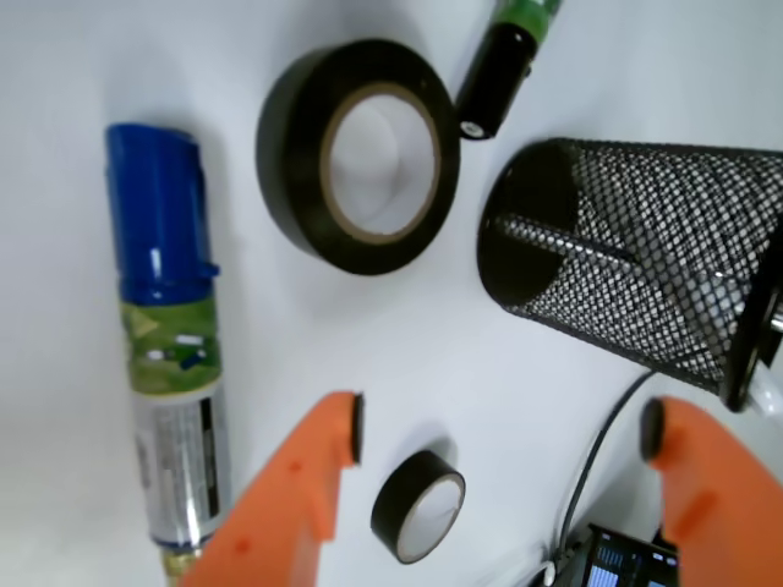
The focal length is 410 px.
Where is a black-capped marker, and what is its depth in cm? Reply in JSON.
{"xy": [496, 72], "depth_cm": 13.9}
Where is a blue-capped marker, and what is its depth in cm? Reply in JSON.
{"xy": [165, 355], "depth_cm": 9.1}
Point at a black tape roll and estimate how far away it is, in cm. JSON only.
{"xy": [359, 152], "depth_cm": 12.7}
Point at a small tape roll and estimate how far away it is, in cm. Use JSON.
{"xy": [419, 506], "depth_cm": 18.8}
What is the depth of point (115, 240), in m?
0.085
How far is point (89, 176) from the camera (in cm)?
8.7
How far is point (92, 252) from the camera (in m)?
0.091
